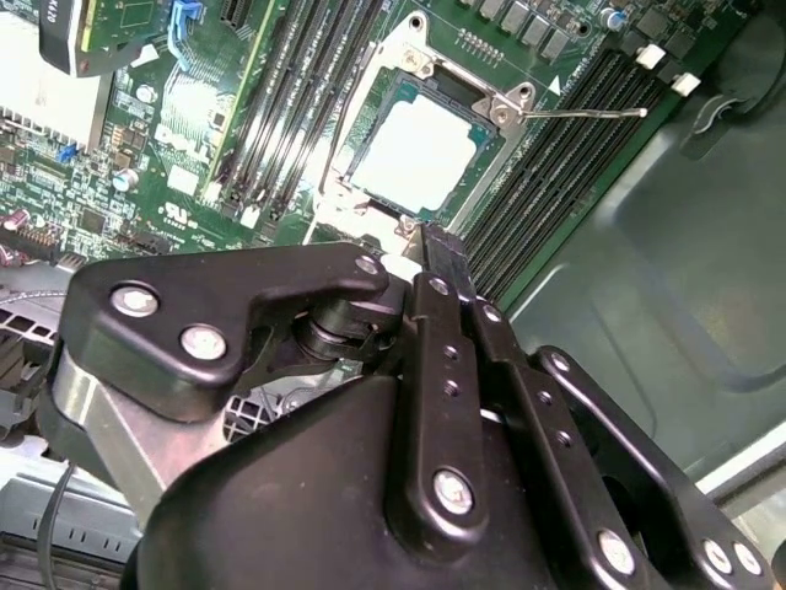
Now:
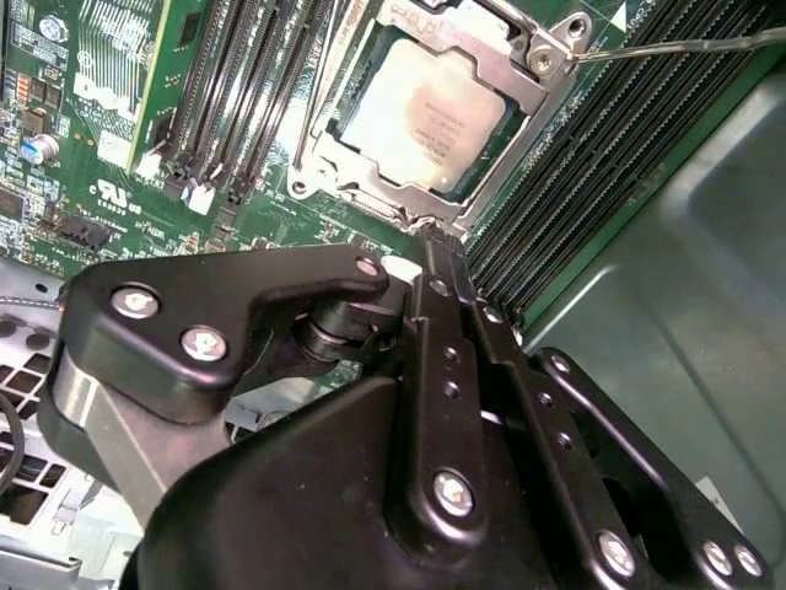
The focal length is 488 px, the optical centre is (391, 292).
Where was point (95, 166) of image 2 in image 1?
[164, 192]
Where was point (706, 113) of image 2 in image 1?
[622, 151]
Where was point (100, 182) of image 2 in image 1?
[167, 204]
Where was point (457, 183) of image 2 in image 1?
[442, 203]
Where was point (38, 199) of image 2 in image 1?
[117, 218]
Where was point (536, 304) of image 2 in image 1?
[506, 296]
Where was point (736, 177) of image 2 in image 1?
[643, 197]
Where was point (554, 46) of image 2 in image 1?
[509, 105]
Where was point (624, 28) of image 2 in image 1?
[558, 93]
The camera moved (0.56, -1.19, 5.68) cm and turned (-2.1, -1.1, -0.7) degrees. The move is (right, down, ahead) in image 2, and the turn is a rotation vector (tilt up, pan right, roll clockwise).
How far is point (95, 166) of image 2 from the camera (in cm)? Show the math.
Match in image 1: (164, 192)
Lens distortion: small
With the camera's turn undone = (164, 192) rotated by (2.1, 1.1, 0.7) degrees = (175, 171)
Parallax in x = 175 - 95 = 80 px
Pixels from centre = 175 - 391 = -216 px
Depth = (focal length * move right - pixels from centre * move ahead) / parallax = (488 * 0.56 - (-216) * 5.68) / 80 = (273.28 - (-1226.88)) / 80 = 1500.16 / 80 = 18.8 cm
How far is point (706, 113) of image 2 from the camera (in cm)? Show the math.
Match in image 1: (622, 151)
Lens distortion: small
With the camera's turn undone = (622, 151) rotated by (2.1, 1.1, 0.7) degrees = (638, 133)
Parallax in x = 638 - 706 = -68 px
Pixels from centre = 638 - 391 = 247 px
Depth = (focal length * move right - pixels from centre * move ahead) / parallax = (488 * 0.56 - 247 * 5.68) / (-68) = (273.28 - 1402.96) / (-68) = -1129.68 / (-68) = 16.6 cm
